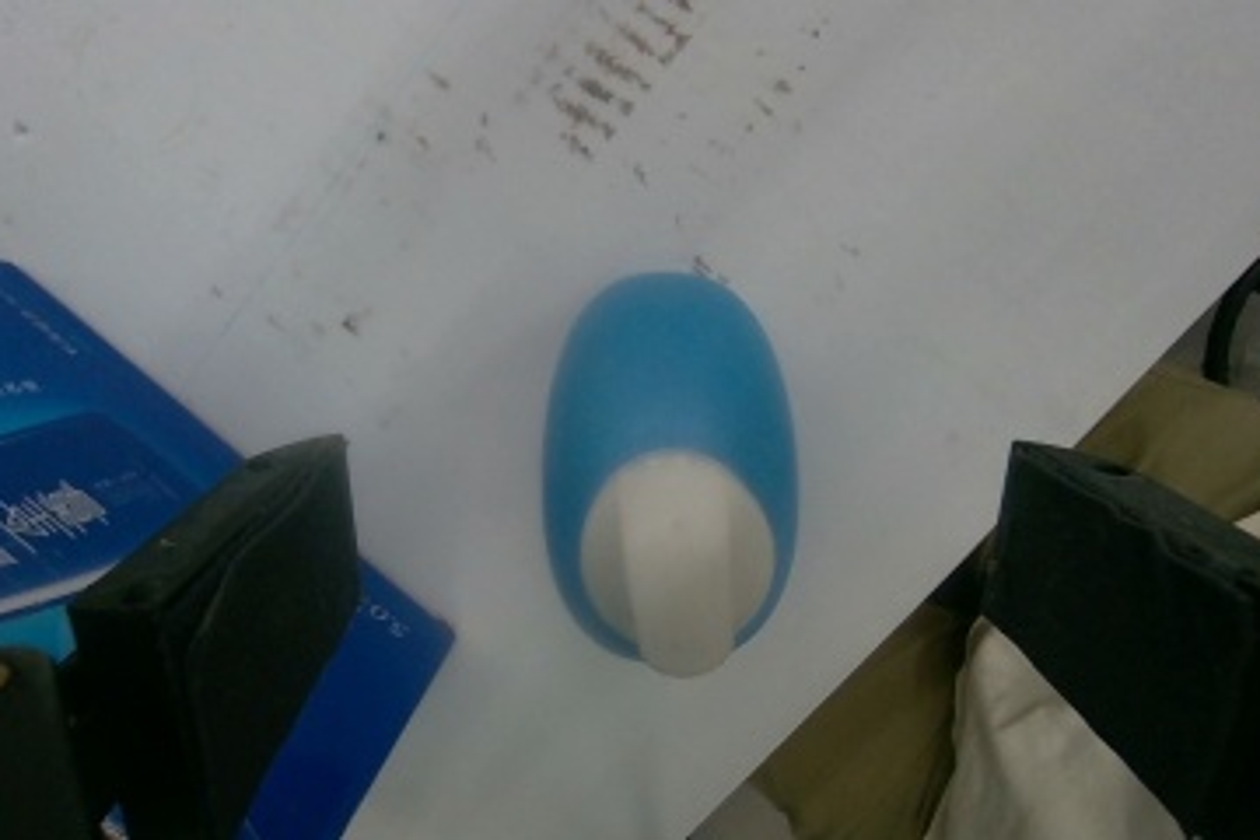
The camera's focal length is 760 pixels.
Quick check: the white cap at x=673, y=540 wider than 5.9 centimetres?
no
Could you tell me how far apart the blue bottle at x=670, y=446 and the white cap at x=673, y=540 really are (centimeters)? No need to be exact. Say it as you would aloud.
two centimetres
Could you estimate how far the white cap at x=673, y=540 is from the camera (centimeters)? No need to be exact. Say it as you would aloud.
twelve centimetres
